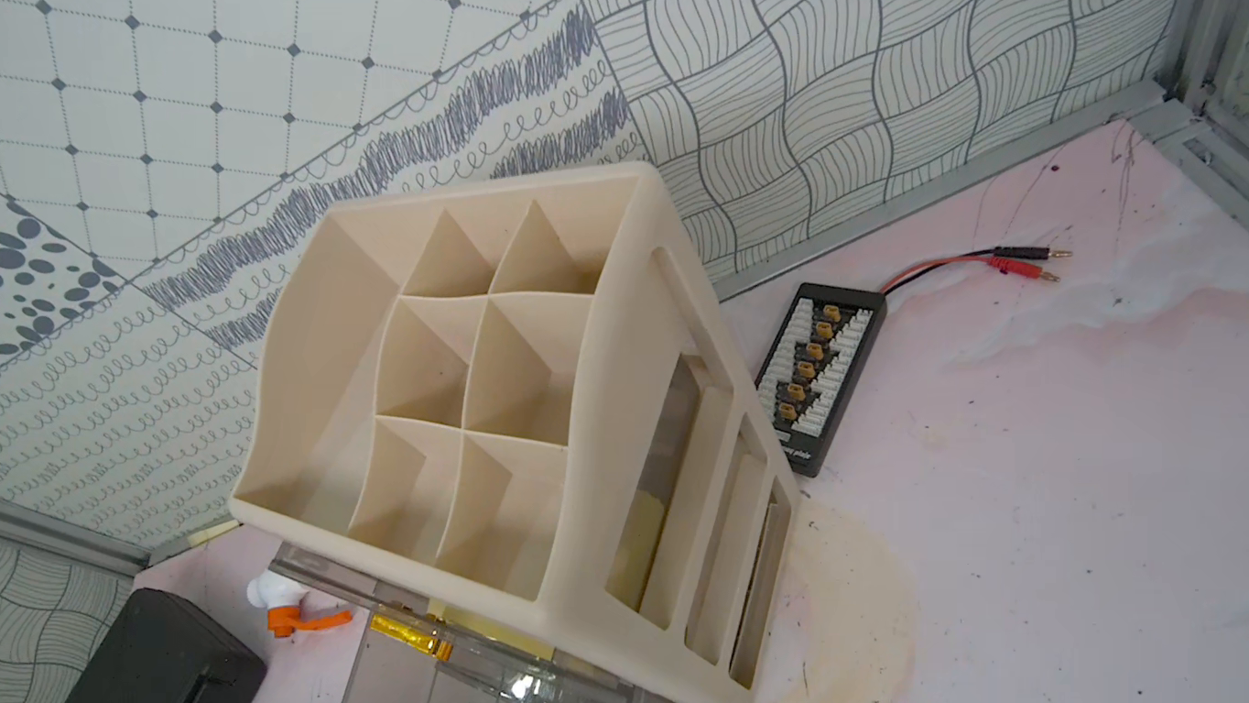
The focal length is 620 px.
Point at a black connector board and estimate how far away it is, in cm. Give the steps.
Pixel: (816, 360)
Edge pixels: (767, 352), (852, 389)
Size in pixels = √((852 - 767)² + (389 - 352)²) = 93 px
Physical size ≈ 6.9 cm
Depth = focal length · physical size / size in pixels = 620 · 6.9 / 93 = 46.0 cm
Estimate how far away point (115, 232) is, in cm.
46.4
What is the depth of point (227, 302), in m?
0.526
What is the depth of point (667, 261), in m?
0.231
